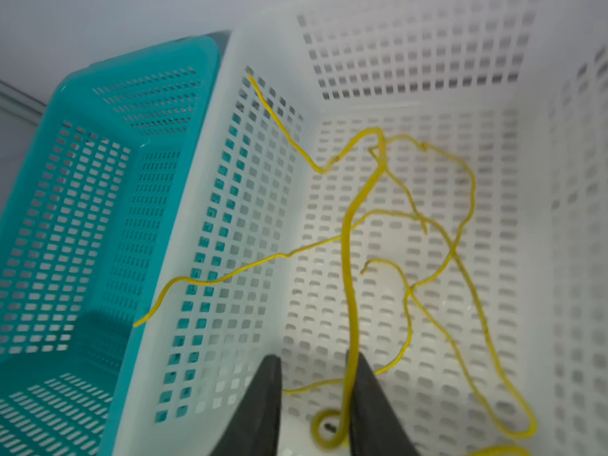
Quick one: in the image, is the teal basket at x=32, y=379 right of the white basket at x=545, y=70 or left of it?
left
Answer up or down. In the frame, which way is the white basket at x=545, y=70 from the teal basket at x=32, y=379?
up
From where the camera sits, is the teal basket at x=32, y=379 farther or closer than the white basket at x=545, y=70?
farther
